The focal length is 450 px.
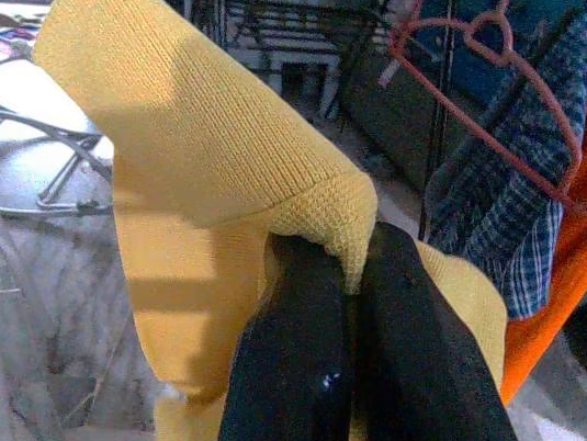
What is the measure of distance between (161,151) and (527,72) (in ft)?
1.656

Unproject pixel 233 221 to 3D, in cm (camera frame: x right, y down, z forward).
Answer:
(-1.0, 0.0, 7.8)

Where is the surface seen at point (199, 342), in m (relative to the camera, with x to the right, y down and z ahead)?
(-0.025, 0.033, 0.123)

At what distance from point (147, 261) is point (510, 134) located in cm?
48.6

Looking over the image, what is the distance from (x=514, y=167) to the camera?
0.499m

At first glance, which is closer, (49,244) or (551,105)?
(551,105)

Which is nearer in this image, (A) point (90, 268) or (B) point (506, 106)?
(B) point (506, 106)

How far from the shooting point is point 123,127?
0.282ft

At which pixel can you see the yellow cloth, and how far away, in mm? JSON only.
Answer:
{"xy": [199, 150], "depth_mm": 77}

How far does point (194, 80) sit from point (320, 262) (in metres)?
0.038

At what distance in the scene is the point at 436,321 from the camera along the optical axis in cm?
6.1

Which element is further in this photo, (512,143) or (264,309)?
(512,143)

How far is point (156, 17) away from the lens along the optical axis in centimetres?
8.2

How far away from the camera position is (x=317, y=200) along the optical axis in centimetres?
6.7

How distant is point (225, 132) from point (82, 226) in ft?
3.658

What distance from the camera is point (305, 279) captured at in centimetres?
6.4

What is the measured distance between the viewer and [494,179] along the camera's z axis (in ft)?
1.735

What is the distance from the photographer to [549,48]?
0.466 metres
